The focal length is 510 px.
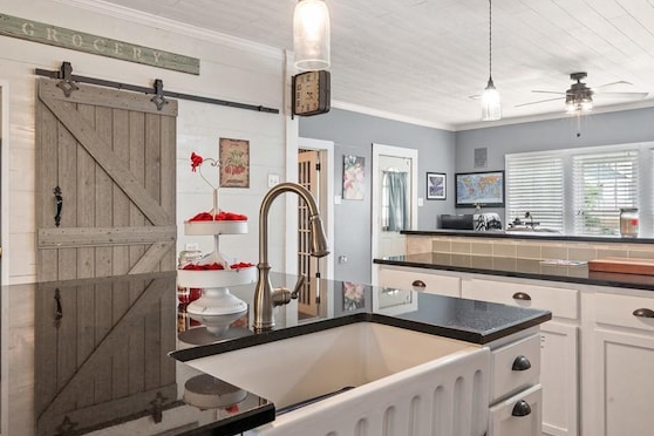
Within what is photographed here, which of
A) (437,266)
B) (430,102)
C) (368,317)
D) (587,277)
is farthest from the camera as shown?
(430,102)

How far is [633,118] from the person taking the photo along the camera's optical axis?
6.14 meters

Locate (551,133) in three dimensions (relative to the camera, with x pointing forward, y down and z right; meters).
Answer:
(6.83, -1.13, 2.98)

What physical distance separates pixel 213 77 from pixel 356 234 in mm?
2984

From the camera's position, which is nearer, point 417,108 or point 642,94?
point 642,94

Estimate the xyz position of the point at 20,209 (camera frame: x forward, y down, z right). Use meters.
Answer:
(2.93, -0.05, -1.75)

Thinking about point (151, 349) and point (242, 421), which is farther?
point (151, 349)

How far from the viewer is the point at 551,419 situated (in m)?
2.49

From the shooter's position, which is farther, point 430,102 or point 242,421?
point 430,102

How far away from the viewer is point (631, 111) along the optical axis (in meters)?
6.15

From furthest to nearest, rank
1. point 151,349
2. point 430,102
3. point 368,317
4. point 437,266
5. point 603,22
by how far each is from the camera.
point 430,102
point 603,22
point 437,266
point 368,317
point 151,349

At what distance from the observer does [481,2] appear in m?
3.18

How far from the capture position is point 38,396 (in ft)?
2.54

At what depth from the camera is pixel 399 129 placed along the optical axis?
685cm

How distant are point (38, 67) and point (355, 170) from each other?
3.79 metres

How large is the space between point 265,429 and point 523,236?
2737 millimetres

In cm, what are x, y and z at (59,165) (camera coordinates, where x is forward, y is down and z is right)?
(305, -31, -160)

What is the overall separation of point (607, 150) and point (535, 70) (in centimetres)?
228

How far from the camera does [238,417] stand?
0.71 m

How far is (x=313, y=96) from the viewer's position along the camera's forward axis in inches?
155

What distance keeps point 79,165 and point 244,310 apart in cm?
226

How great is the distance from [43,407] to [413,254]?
3.05 metres

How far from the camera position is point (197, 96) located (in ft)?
12.1
